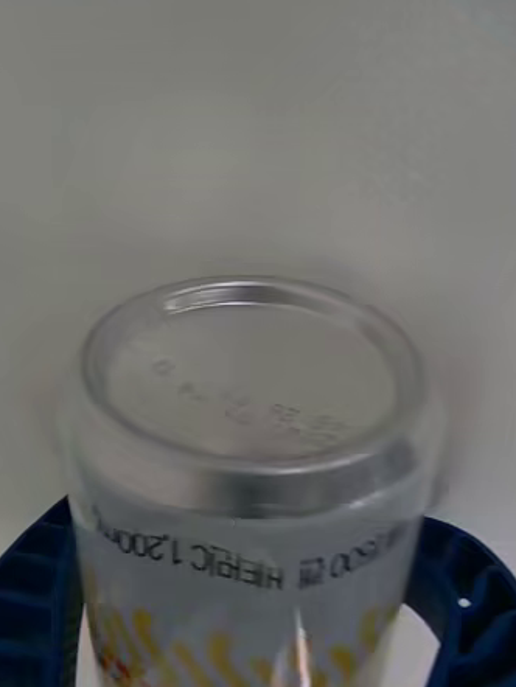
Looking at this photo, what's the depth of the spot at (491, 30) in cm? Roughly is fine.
9
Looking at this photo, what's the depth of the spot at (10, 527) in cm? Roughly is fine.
15
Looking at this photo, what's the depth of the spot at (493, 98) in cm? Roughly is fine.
9
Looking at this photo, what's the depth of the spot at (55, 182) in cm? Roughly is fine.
10
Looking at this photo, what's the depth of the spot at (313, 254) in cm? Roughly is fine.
11
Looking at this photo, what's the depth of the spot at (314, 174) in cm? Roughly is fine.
10
